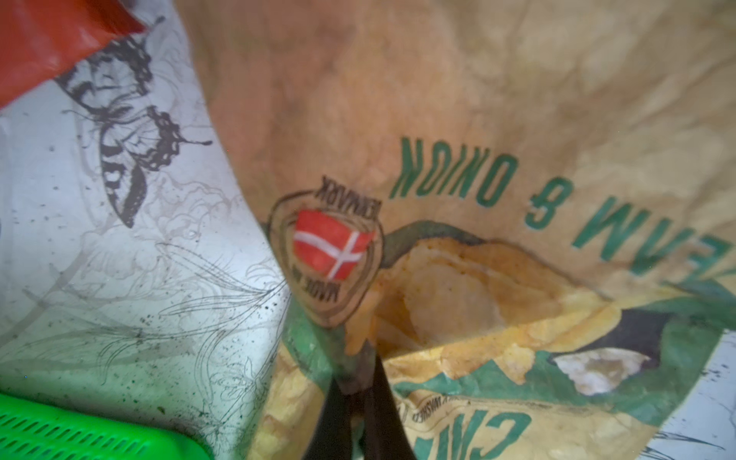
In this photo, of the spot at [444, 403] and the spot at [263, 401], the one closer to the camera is the spot at [444, 403].
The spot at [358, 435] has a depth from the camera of 7.9 centimetres.
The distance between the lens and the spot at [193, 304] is 14.6 centimetres.
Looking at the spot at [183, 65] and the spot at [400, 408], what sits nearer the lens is the spot at [183, 65].
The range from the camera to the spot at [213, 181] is 12.1 centimetres.
